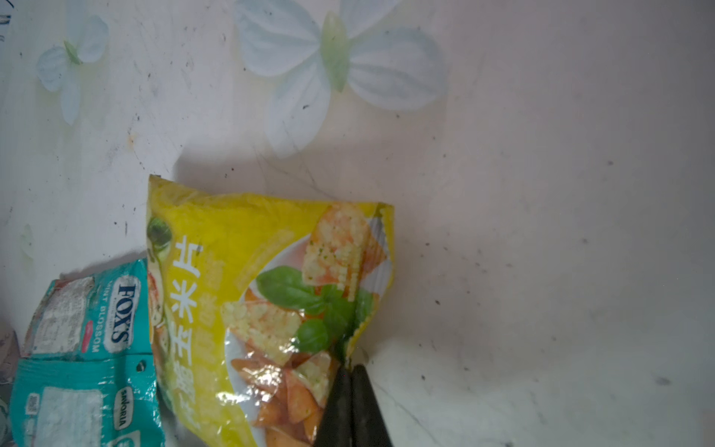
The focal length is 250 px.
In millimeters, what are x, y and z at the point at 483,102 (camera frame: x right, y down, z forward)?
(48, -44, 90)

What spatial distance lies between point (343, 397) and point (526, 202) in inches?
3.33

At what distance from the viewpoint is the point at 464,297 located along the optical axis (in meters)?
0.096

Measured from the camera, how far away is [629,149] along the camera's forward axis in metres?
0.075

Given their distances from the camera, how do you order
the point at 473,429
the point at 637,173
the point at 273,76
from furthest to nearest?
the point at 273,76, the point at 473,429, the point at 637,173

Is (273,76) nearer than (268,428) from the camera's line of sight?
No

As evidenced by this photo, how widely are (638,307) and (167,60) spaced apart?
0.821ft

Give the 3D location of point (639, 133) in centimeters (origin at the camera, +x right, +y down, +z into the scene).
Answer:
(8.6, -2.8, 7.5)

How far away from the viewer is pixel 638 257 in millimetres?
76

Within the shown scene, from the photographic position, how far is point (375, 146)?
0.107 m

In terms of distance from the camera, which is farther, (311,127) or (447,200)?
(311,127)

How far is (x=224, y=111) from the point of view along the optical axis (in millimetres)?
139

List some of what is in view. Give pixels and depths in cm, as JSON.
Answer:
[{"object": "yellow corn-chip packet", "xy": [251, 293], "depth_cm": 8.9}]

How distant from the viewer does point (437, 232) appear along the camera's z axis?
99mm

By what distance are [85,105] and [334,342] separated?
26.9cm

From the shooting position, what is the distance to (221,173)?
0.143 metres

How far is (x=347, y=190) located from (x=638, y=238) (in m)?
0.098

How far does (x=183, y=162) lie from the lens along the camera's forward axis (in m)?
0.156
